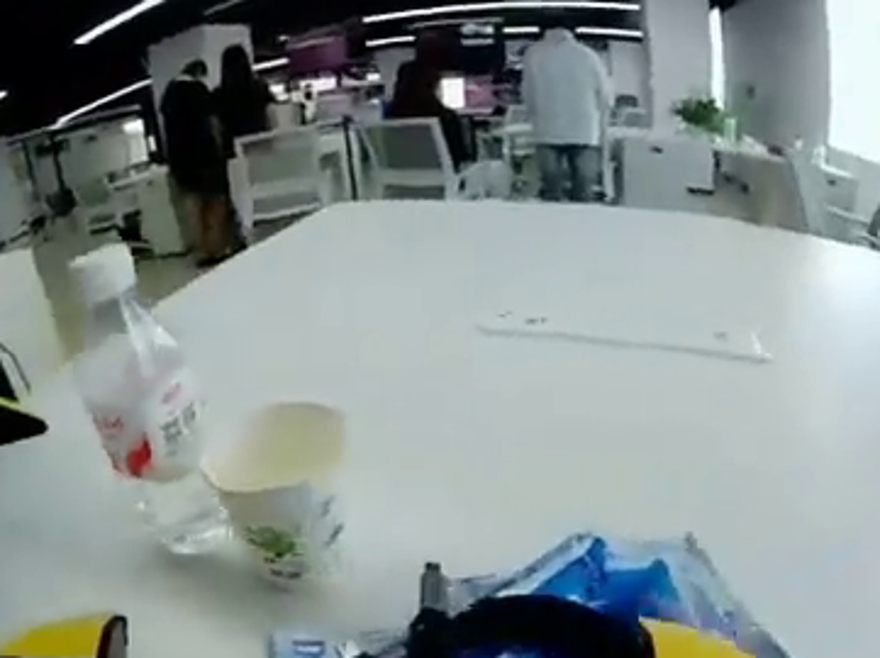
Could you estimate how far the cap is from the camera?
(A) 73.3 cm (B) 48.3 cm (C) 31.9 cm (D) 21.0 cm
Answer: D
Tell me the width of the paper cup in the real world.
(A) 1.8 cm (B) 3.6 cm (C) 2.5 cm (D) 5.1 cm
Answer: D
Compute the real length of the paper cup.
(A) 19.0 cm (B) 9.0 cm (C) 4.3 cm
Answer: B
